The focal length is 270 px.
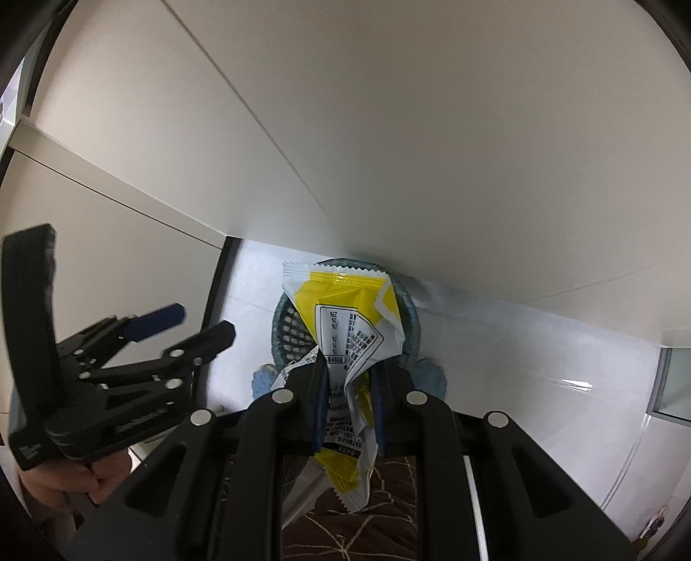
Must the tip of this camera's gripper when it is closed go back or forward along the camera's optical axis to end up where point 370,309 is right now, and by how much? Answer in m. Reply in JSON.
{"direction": "back", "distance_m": 0.020}

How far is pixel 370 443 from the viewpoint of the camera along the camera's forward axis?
0.324ft

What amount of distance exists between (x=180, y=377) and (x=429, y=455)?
4.96 inches

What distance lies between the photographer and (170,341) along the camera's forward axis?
0.587 metres

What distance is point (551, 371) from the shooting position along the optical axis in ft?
1.862

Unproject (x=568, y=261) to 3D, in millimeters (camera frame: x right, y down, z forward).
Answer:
(254, -24, 237)

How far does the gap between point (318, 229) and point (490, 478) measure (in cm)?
41.8

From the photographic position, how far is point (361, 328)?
106 millimetres

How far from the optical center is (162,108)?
0.140 metres

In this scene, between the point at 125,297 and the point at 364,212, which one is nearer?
the point at 364,212

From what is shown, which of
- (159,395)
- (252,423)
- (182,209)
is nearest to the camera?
(252,423)

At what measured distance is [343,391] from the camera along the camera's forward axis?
0.101m

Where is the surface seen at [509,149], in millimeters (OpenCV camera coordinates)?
(91, -77, 121)

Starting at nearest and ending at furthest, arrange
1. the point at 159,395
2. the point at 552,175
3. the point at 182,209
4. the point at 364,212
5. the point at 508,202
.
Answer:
the point at 159,395
the point at 552,175
the point at 508,202
the point at 364,212
the point at 182,209

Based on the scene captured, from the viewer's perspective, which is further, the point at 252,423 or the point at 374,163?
the point at 374,163

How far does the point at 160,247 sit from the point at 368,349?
24.21 inches

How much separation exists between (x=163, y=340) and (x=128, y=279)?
0.207 metres

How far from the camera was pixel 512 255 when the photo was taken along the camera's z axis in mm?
287

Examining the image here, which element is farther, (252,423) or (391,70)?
(391,70)

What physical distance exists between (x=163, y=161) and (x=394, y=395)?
358 millimetres

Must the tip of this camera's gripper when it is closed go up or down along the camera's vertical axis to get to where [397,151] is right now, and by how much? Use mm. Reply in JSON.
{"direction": "up", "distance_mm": 126}

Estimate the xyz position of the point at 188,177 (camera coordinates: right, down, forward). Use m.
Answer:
(-0.228, -0.146, 0.298)

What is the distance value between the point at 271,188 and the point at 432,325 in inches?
21.01

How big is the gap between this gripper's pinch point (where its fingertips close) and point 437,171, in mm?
140

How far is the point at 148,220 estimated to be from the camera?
17.51 inches

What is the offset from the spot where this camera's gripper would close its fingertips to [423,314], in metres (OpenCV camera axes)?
(0.183, 0.049, 0.549)

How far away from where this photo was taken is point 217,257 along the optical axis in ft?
2.342
